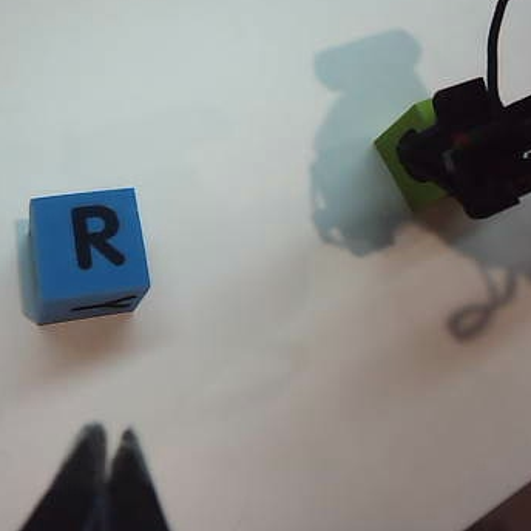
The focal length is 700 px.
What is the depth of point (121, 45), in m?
0.434
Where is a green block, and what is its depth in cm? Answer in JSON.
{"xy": [394, 144], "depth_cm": 42.9}
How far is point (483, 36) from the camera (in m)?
0.505
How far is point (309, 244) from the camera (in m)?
0.408
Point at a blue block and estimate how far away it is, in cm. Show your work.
Pixel: (87, 252)
Edges: (34, 262), (143, 247)
Size in pixels = √((143 - 34)² + (262 - 247)²) = 110 px
True size ≈ 5.1 cm
Distance from the camera = focal length · true size / size in pixels = 700 · 5.1 / 110 = 32.5 cm
